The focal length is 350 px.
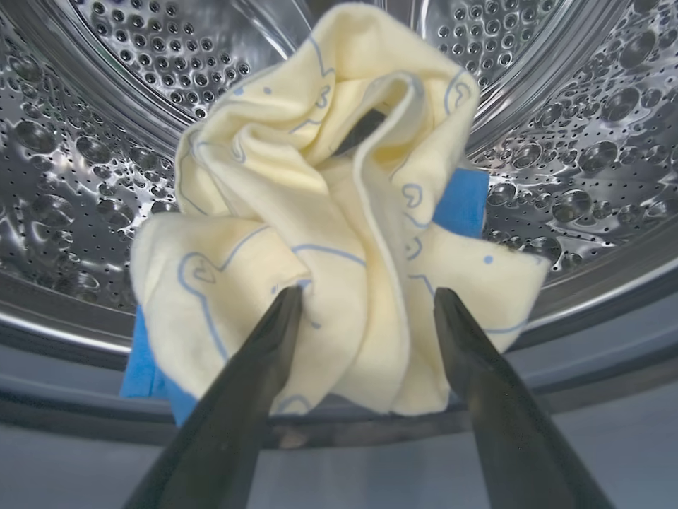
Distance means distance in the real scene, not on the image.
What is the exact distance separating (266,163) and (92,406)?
0.092m

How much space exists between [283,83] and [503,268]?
0.099 m

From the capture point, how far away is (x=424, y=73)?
0.395ft

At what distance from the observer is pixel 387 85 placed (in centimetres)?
11.8

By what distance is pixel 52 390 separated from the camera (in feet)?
0.350

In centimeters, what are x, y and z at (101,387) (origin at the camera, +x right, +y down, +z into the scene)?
(-7.5, 4.2, 11.4)

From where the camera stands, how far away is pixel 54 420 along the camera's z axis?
0.338ft

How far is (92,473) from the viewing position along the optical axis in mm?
99

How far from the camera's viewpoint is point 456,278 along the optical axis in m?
0.112

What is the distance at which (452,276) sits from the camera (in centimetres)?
11.2

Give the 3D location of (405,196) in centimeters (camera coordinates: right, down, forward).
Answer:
(2.2, -1.9, 11.4)

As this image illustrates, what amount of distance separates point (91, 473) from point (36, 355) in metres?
0.039

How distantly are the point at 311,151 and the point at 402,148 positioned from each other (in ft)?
0.109

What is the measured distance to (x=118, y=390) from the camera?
118mm

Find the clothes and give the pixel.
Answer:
(339, 232)
